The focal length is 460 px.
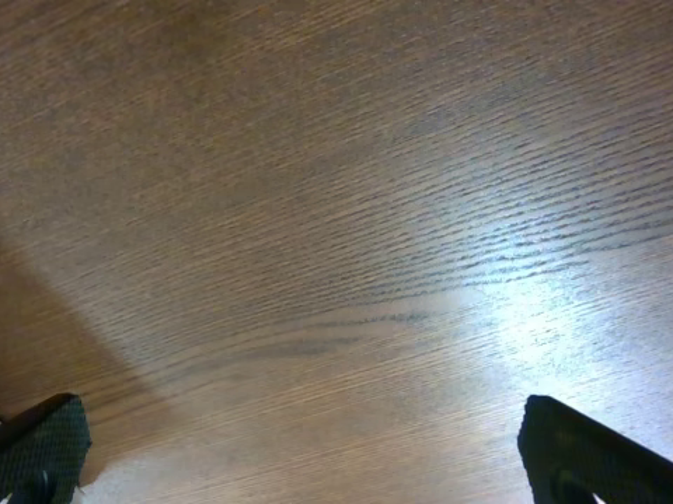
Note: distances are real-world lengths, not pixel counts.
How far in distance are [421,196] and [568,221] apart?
0.220ft

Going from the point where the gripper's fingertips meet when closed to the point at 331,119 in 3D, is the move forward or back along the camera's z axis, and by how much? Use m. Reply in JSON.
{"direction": "forward", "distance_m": 0.081}

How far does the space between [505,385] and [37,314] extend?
23.9cm

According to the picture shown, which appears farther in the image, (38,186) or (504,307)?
(504,307)

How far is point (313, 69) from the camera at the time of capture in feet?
0.546

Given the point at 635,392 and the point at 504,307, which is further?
the point at 635,392

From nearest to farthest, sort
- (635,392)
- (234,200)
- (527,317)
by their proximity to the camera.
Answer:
1. (234,200)
2. (527,317)
3. (635,392)

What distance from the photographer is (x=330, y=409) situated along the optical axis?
0.247 meters

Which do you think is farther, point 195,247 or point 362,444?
point 362,444

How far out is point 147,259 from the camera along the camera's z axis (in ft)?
0.642

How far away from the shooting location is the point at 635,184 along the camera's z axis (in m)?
0.200

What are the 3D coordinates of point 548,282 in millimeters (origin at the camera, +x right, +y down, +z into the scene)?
(98, 14, 220)

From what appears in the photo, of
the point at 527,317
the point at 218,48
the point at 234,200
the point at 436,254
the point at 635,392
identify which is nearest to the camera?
the point at 218,48

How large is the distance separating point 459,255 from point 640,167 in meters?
0.080

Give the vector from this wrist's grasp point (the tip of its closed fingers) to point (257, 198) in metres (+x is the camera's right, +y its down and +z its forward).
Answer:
(-0.025, -0.057, 0.093)

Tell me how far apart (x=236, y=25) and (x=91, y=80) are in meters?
0.057

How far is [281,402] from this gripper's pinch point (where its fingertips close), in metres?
0.156

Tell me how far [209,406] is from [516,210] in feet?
0.593

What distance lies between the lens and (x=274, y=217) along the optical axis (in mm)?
192

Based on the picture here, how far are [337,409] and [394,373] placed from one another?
3.9 centimetres

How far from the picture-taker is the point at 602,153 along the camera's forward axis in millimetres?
192

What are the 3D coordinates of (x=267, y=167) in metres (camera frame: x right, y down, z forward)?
(-0.028, -0.034, 0.182)

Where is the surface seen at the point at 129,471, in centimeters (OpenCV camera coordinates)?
(-12.2, 13.0, 25.8)

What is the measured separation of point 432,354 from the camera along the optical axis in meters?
0.235

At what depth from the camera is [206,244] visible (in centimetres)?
19.5

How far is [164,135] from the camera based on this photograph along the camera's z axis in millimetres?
172

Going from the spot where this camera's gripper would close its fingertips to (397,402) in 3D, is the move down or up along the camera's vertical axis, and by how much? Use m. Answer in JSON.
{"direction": "down", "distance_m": 0.047}
